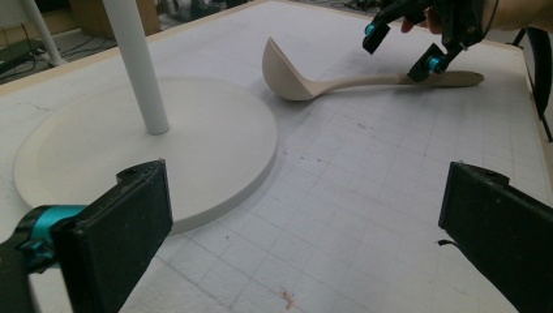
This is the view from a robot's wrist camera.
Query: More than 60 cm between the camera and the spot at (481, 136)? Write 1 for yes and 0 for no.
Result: 0
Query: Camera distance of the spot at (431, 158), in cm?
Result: ~25.8 cm
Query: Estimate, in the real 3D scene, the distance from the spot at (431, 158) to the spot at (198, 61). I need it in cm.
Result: ~30.8 cm
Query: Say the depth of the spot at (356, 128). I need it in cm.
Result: ~28.7 cm
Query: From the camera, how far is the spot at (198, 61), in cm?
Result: ~38.5 cm
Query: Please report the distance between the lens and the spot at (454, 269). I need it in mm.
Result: ~177 mm
